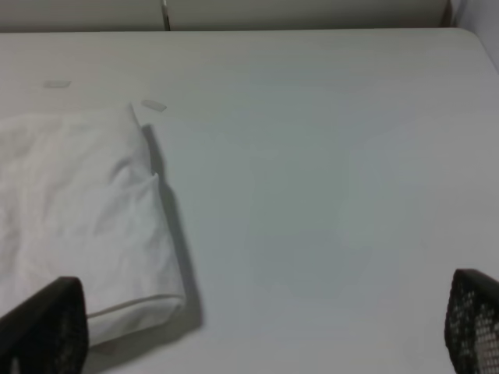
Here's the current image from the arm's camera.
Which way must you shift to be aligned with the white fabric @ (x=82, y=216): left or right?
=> left
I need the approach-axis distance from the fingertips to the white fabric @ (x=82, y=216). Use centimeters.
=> Roughly 26.7cm.
